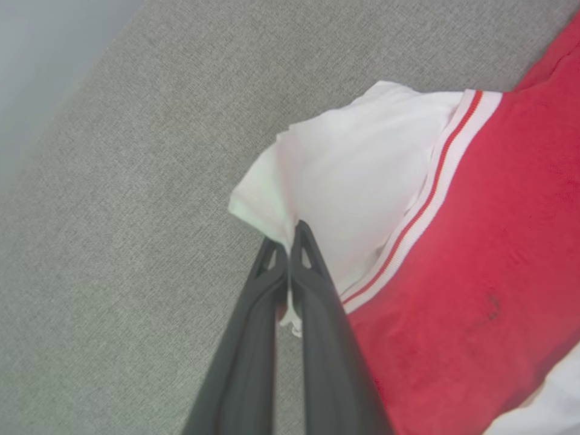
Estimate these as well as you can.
From the viewpoint of this shot, is point x=68, y=200 under 10cm away? Return a boolean.
false
Along the viewing direction, how far away is point x=466, y=374, in centimetres?
16.4cm
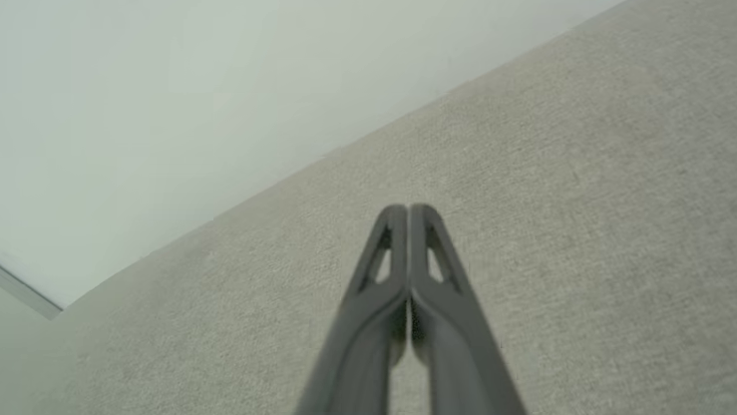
From the viewpoint of this shot, is point x=268, y=323 under 80cm away? Return a boolean.
true
Along the viewing direction, how far away is point x=107, y=216, in centimetres?
89.2cm
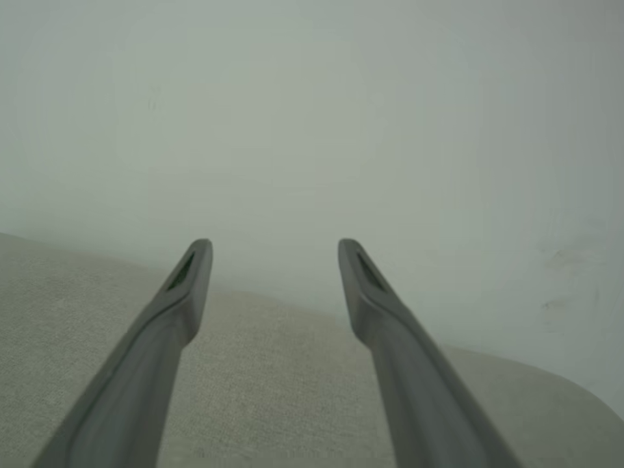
From the viewpoint of this shot, is point x=108, y=338 under 10cm away? Return a boolean.
false
Along the viewing direction, how far away is point x=435, y=251, in centimetres?
56.1cm
